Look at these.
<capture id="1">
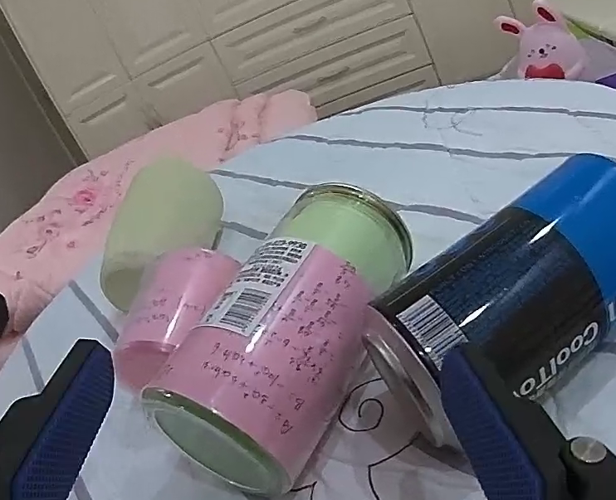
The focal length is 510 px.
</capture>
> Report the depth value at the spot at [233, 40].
Approximately 193.2 cm.
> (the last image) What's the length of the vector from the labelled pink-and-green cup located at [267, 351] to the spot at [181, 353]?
Approximately 3.3 cm.
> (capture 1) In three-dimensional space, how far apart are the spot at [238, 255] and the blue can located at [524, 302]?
Approximately 24.9 cm.
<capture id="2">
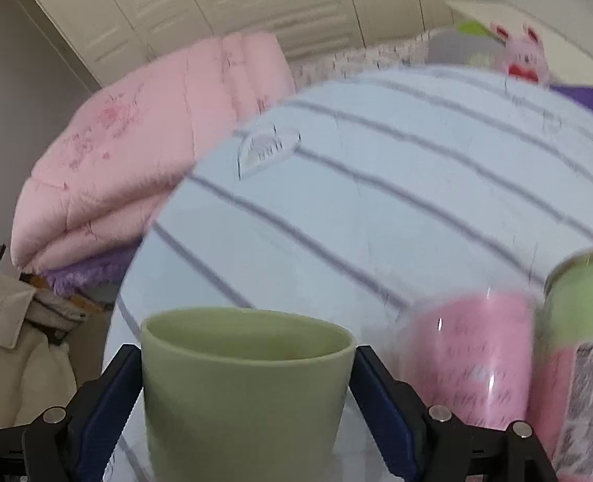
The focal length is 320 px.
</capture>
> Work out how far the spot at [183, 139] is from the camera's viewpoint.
Approximately 71.1 cm.
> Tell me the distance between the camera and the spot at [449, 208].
Approximately 20.5 cm.
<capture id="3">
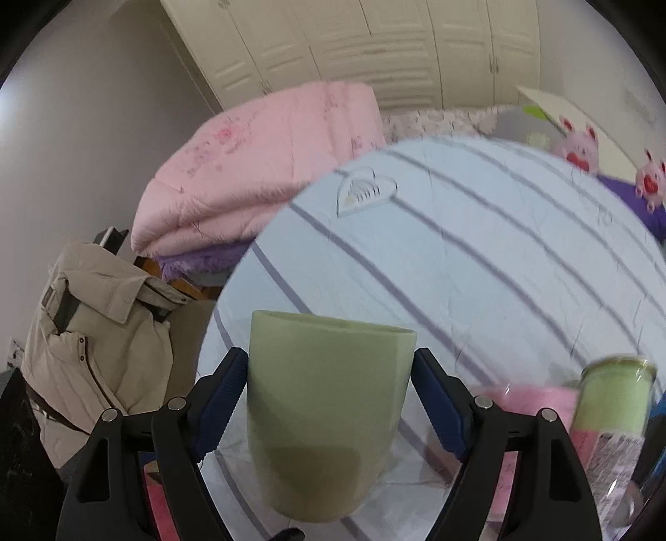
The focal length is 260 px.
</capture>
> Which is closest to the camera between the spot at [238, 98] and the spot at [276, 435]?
The spot at [276, 435].
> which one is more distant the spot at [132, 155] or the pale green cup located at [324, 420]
The spot at [132, 155].
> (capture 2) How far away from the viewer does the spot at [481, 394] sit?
Approximately 9.4 cm.
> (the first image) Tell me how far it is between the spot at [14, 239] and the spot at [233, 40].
Approximately 121.8 cm.
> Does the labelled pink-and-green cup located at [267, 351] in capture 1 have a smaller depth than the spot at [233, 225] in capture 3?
Yes.
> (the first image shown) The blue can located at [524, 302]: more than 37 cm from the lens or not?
No.
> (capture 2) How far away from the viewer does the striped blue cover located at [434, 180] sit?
Approximately 22.0 cm.
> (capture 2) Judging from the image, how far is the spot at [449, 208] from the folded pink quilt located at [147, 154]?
Approximately 69.5 cm.
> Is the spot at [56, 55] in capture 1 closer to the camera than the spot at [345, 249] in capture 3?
No.
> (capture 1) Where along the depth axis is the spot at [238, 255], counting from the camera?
Approximately 36.8 cm.
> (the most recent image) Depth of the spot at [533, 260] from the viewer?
Approximately 16.1 cm.
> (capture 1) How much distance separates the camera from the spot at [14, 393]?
Approximately 33.4 cm.
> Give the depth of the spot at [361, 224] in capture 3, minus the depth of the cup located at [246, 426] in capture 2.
14.8 cm.
